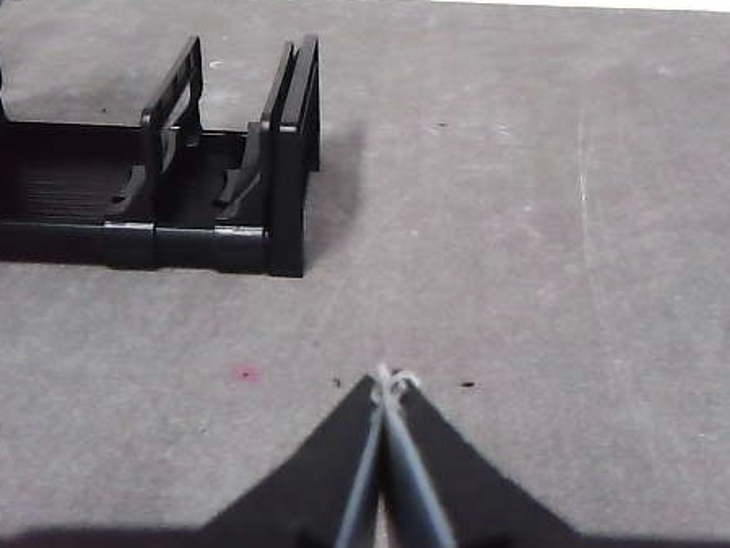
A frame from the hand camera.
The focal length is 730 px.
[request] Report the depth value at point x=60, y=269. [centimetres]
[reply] 34.7
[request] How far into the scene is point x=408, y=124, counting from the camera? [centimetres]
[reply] 48.5
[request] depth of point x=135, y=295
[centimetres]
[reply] 33.4
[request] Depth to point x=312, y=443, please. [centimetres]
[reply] 10.1
